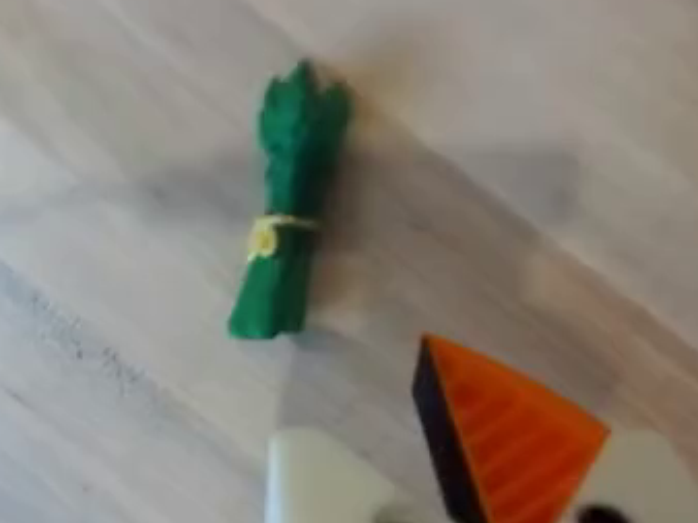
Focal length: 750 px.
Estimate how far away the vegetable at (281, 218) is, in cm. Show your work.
Physical span ≈ 11.0 cm
Opposite edges: (255, 337), (315, 67)
Apparent span = sqrt((315 - 255)^2 + (337 - 67)^2) = 277 px
Distance = focal length * physical span / apparent span = 750 * 11.0 / 277 = 29.8 cm
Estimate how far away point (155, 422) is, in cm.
32.3
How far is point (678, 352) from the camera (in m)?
0.30
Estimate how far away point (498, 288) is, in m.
0.30
